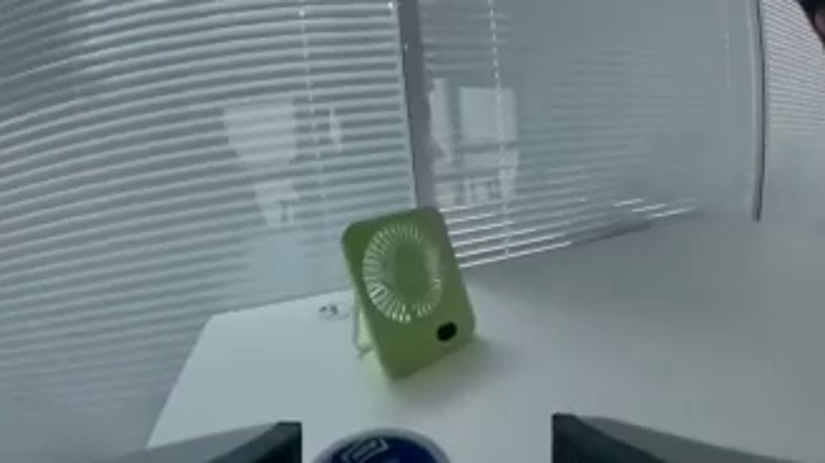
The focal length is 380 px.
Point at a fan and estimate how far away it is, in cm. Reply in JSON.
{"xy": [411, 295], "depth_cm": 37.7}
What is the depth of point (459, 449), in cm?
26.8
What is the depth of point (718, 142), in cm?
74.3
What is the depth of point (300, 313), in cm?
52.8
